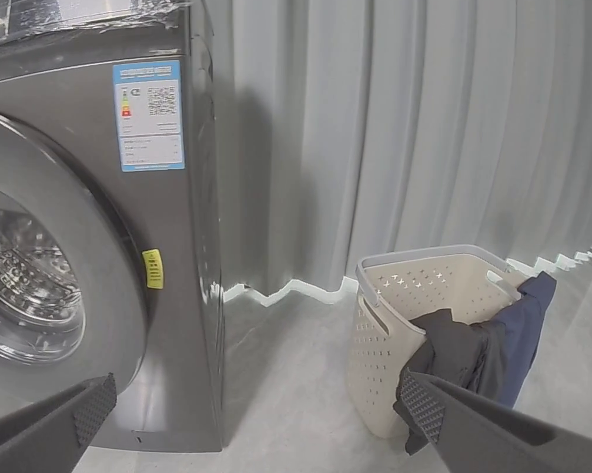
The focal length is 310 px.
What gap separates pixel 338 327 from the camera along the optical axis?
96.4 centimetres

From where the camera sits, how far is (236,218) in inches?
38.05

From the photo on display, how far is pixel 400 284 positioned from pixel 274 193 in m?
0.426

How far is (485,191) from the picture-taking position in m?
1.058

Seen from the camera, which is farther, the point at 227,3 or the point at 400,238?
the point at 400,238

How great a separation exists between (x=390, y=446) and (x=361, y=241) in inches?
26.22

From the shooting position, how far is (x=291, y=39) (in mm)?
739

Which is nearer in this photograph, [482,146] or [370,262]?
[370,262]

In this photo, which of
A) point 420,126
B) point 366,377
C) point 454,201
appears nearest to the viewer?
point 366,377

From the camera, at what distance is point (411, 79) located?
816 mm

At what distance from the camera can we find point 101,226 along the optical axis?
259 millimetres

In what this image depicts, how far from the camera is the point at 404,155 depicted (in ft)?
3.004

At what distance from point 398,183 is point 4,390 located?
1109 mm

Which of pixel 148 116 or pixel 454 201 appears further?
pixel 454 201

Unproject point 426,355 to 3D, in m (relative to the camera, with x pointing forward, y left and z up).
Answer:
(0.445, -0.204, -0.182)

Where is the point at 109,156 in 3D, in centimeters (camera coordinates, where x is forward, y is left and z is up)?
(27.2, 19.0, 8.3)

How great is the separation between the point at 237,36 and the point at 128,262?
0.746 metres

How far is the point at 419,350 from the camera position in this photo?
17.90 inches

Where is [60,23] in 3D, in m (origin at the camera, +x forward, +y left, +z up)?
(0.196, 0.216, 0.204)

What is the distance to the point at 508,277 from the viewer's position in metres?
0.658

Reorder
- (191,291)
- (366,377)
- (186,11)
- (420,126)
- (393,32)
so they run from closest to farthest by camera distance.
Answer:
(186,11) < (191,291) < (366,377) < (393,32) < (420,126)

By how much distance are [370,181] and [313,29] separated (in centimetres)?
50.8

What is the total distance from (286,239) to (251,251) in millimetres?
121
